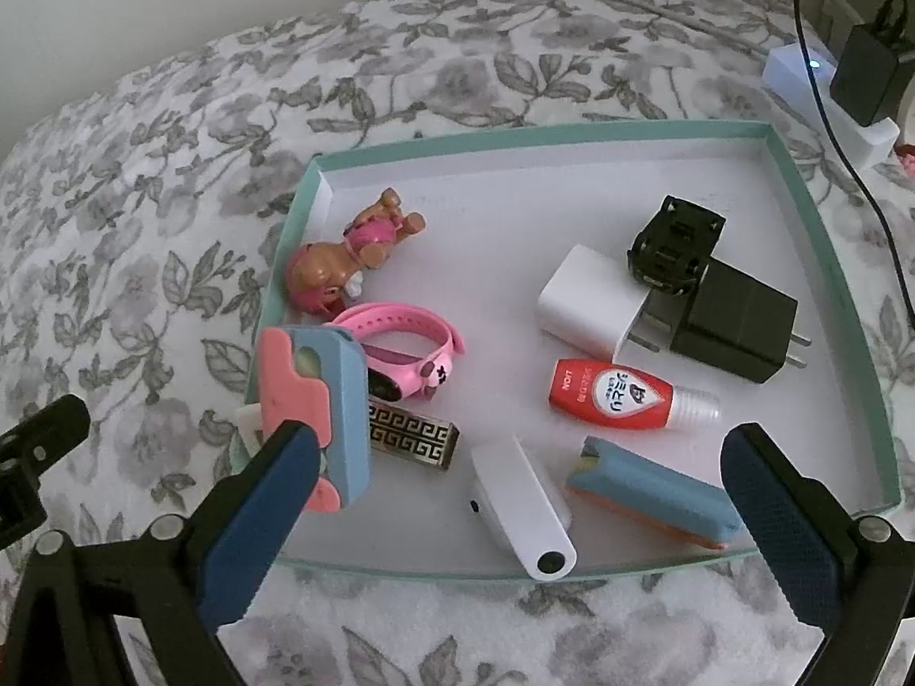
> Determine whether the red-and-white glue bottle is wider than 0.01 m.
yes
